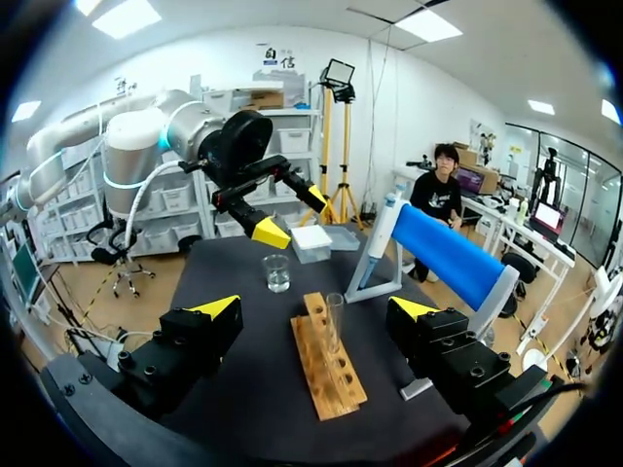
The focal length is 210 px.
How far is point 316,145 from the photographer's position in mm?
2045

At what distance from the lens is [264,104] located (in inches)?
67.59

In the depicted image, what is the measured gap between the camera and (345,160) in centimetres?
205.6

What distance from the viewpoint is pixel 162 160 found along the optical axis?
1.465 meters

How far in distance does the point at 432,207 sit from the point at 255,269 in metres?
1.476

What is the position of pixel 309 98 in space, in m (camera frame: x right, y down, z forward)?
(-0.075, -1.469, 2.022)

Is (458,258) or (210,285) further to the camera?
(210,285)

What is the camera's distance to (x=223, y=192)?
0.219 meters

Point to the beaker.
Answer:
(277, 273)

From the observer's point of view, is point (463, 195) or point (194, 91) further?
point (463, 195)

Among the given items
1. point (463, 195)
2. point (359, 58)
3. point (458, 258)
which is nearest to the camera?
point (458, 258)

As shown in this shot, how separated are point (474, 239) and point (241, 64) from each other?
12.274ft

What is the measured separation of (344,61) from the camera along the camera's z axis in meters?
1.926

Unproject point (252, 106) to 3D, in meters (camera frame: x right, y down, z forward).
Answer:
(-0.560, -1.072, 1.539)

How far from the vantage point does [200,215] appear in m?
1.775

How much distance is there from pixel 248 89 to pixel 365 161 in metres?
1.699

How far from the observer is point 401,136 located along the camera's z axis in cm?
257.6

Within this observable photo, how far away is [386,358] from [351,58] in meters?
2.894
